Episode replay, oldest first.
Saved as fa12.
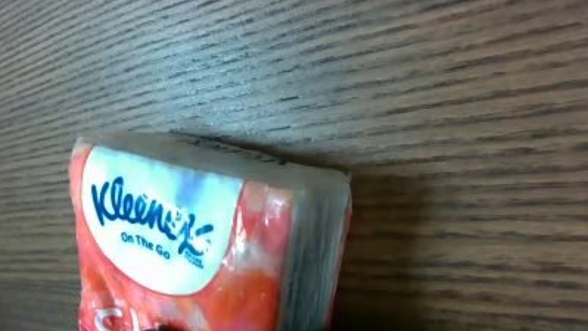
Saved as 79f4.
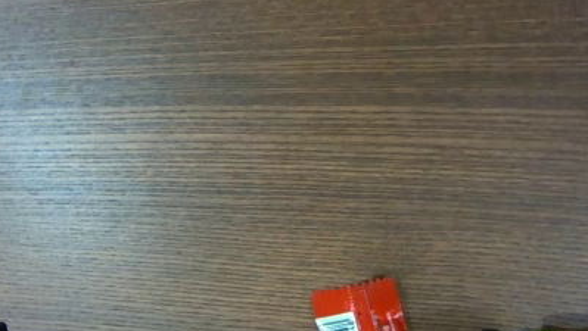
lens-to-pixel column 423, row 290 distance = 0.196 m.
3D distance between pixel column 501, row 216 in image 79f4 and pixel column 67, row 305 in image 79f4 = 0.192 m.
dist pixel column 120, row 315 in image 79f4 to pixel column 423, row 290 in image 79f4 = 0.132 m.
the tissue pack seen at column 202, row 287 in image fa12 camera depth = 0.082 m.
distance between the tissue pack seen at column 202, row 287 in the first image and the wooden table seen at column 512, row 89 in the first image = 0.061 m.
